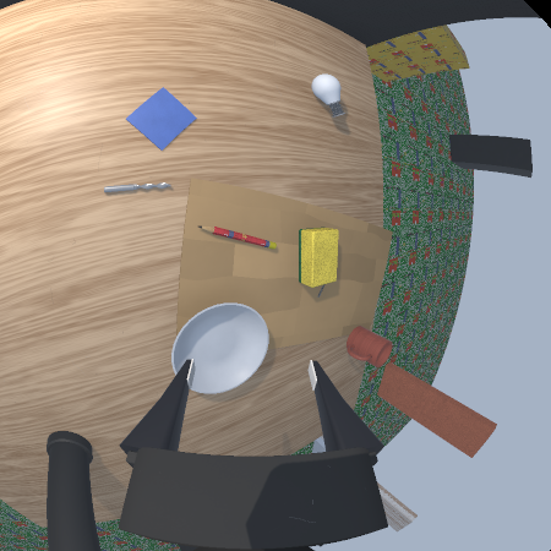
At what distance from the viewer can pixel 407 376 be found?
6.780ft

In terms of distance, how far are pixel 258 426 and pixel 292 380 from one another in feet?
0.45

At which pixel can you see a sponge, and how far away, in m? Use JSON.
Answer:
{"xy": [317, 256], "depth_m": 0.393}

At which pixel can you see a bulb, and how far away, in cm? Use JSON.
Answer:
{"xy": [328, 92], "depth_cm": 32.8}

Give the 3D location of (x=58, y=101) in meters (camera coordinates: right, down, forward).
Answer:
(-0.253, -0.221, 0.160)

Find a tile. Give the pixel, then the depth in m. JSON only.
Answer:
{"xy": [161, 118], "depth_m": 0.244}

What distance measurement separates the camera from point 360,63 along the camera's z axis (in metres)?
0.40

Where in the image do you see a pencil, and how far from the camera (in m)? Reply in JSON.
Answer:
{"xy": [239, 236], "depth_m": 0.337}

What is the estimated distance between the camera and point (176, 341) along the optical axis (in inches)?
11.61

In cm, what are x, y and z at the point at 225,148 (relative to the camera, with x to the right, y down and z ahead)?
(-6.5, -17.6, 30.5)

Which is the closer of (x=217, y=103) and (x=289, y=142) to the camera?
(x=217, y=103)

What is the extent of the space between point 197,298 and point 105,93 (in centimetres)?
31.2

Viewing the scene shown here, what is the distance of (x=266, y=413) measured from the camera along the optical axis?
19.17 inches

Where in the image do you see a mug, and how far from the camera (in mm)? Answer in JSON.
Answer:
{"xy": [369, 347], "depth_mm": 520}

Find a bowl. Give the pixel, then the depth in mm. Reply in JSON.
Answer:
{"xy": [222, 347], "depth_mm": 372}

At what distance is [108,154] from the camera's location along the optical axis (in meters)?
0.22

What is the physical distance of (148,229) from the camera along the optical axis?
0.28m

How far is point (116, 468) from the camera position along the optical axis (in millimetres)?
308

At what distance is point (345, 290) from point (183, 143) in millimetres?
415

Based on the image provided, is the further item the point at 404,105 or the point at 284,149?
the point at 404,105

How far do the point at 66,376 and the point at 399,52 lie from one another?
191.7 centimetres

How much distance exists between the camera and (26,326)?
198mm

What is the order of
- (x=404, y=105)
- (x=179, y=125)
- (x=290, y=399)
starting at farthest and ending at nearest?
(x=404, y=105) > (x=290, y=399) > (x=179, y=125)
